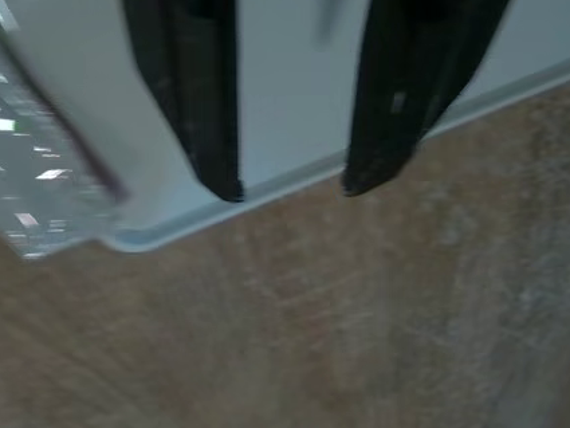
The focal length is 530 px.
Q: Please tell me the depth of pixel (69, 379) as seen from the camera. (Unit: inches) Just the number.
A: 7.2
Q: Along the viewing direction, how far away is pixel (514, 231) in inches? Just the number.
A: 8.8
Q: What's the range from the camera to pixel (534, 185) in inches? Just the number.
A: 8.3
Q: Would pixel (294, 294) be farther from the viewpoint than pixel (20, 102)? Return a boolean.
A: True
